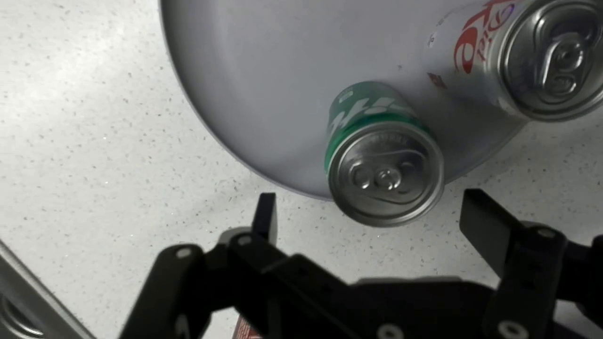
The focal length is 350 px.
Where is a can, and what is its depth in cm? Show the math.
Pixel: (384, 159)
Edges: (326, 154), (442, 154)
Size in pixels = 442 - 326 = 116 px
Real size ~ 5.1 cm
Distance from the camera = focal length * real size / size in pixels = 350 * 5.1 / 116 = 15.4 cm
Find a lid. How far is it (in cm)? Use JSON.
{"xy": [551, 68], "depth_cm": 13.1}
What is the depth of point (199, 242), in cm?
30.0
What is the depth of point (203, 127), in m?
0.265
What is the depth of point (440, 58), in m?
0.203
